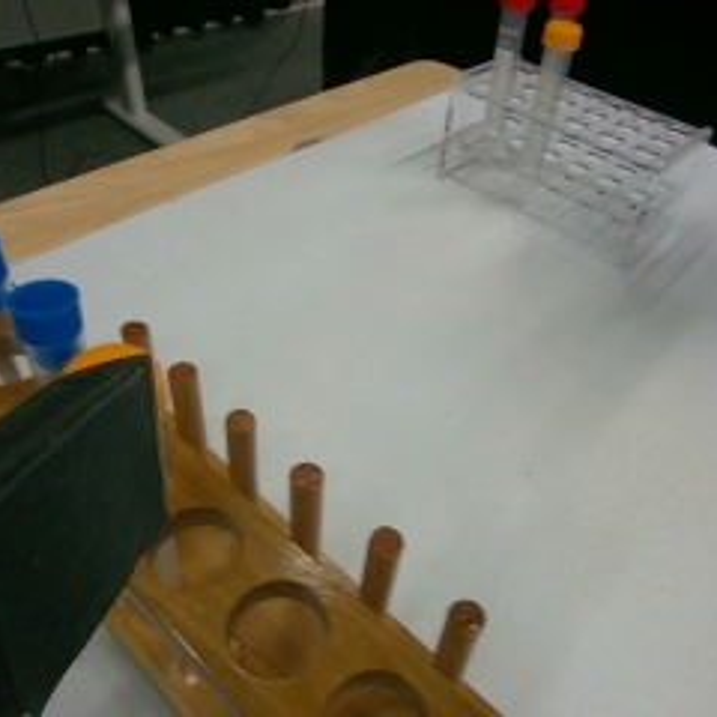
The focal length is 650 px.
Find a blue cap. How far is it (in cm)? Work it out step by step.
Location: (46, 315)
Edges: (41, 283), (53, 344)
Span in the image = √((53 − 41)² + (344 − 283)²) = 62 px
Real span ≈ 1.6 cm
Distance from the camera = focal length × real span ÷ span in the image = 650 × 1.6 ÷ 62 = 16.8 cm
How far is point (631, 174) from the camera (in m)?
0.38
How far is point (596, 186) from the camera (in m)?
0.40
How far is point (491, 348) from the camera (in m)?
0.35
